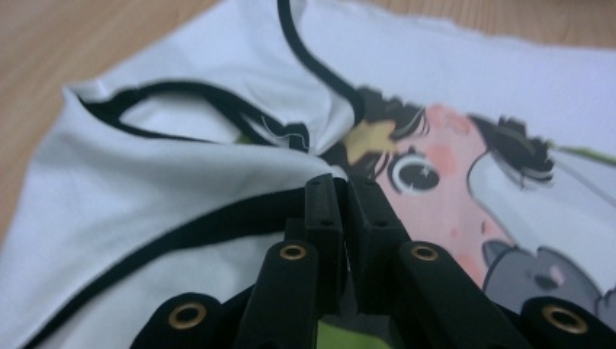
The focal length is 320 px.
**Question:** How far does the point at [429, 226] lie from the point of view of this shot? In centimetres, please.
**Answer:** about 14.8 centimetres

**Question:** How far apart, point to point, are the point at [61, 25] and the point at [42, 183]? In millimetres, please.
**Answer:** about 160 millimetres

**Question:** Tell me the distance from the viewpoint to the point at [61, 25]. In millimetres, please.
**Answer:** about 239 millimetres

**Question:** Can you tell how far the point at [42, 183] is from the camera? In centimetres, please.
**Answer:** about 14.9 centimetres

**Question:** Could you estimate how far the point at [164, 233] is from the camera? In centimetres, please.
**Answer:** about 12.8 centimetres

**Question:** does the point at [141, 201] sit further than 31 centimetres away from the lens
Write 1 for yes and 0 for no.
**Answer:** 0

